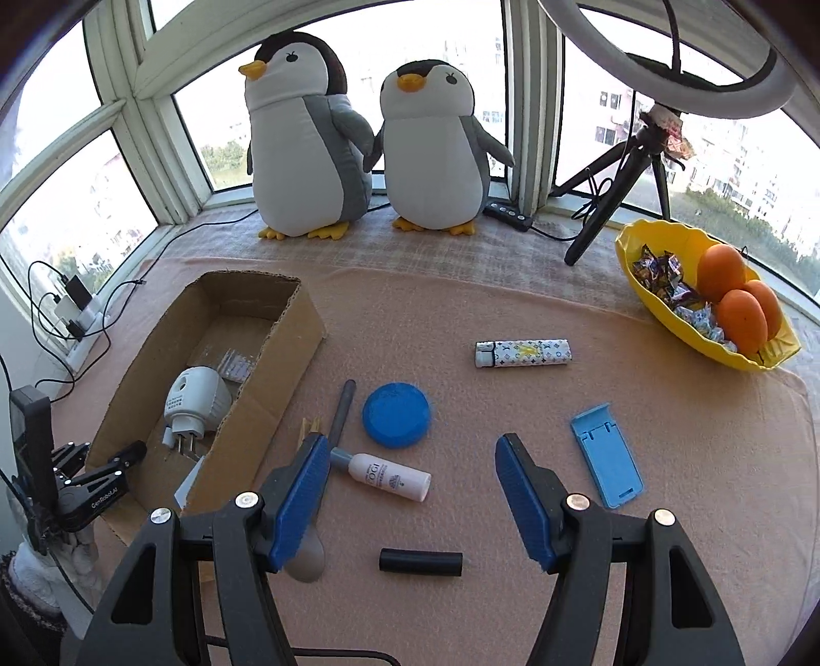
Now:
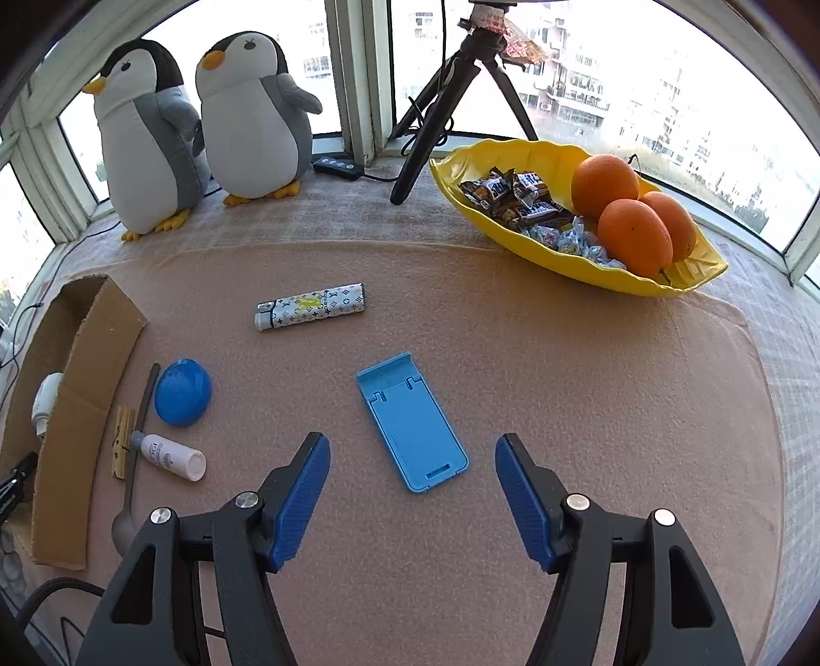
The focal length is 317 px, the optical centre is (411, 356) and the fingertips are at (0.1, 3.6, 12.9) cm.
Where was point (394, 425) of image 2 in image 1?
[598, 459]
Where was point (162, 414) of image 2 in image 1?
[375, 435]
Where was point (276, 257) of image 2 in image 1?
[475, 297]
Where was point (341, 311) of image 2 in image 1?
[554, 361]
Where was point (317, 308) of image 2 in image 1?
[535, 356]
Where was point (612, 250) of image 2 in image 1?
[727, 332]
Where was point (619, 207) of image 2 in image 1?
[736, 297]
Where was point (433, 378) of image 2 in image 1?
[620, 424]
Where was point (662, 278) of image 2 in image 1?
[758, 358]
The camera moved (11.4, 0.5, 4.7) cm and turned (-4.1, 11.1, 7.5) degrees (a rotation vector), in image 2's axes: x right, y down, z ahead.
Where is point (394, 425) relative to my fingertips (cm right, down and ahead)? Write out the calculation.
Match in image 1: (598, 459)
Lens distortion: too large to triangulate
Depth ≈ 17.4 cm
Right of the camera = (x − centre x) × depth ÷ focal length = (394 − 411) × 17.4 ÷ 317 = -0.9 cm
Down from the camera = (y − centre y) × depth ÷ focal length = (425 − 356) × 17.4 ÷ 317 = 3.8 cm
Offset = (right, down, depth) − fingertips = (-0.9, 3.8, 17.4) − (0.1, 3.6, 12.9) = (-1.0, 0.2, 4.5) cm
Between the fingers? no
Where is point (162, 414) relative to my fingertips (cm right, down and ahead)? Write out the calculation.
Match in image 1: (375, 435)
Lens distortion: too large to triangulate
Depth ≈ 16.7 cm
Right of the camera ≈ -17.3 cm
Down from the camera ≈ 4.1 cm
Offset = (right, down, depth) − fingertips = (-17.3, 4.1, 16.7) − (0.1, 3.6, 12.9) = (-17.4, 0.5, 3.8) cm
Between the fingers? no
